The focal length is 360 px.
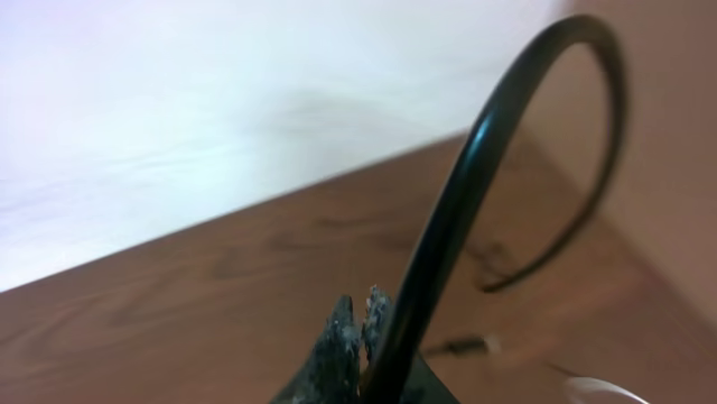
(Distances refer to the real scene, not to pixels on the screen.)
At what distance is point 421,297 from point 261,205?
0.539m

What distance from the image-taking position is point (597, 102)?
0.497 metres

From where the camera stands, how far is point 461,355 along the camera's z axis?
438 millimetres

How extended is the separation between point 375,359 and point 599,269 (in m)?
0.537

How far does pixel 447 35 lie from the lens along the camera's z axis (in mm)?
459

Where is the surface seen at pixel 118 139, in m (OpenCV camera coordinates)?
(-0.266, -0.068, 0.405)

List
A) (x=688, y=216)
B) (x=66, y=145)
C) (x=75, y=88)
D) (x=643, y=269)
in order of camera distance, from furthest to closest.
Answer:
(x=643, y=269), (x=688, y=216), (x=66, y=145), (x=75, y=88)

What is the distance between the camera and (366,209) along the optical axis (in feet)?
1.858

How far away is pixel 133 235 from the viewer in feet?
1.720

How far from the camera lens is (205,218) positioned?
1.816 feet

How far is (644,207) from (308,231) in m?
0.466

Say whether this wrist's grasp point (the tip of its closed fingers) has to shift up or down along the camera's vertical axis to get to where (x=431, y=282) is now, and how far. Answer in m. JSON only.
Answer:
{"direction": "up", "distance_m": 0.020}

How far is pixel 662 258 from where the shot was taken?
1.585ft

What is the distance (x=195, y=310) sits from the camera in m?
0.491

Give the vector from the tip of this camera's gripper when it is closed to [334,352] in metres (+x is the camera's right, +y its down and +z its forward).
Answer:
(-0.004, -0.006, -0.027)

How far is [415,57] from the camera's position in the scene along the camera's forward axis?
46.9 cm

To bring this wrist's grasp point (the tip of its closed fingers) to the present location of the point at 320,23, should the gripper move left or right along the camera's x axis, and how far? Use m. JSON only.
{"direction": "left", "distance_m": 0.036}

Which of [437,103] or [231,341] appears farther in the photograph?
[437,103]

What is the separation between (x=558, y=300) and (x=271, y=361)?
1.226 ft

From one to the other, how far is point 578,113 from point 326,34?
1.274ft

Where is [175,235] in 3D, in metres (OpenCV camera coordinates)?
(-0.278, 0.054, 0.560)

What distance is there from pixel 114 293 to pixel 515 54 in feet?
2.207

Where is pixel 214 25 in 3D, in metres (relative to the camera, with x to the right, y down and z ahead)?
(-0.137, -0.170, 0.352)

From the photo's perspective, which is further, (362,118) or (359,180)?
(359,180)

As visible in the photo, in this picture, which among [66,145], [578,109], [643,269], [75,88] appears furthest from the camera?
[578,109]

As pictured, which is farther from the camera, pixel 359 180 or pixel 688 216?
pixel 359 180

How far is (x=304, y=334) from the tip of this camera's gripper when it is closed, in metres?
0.399
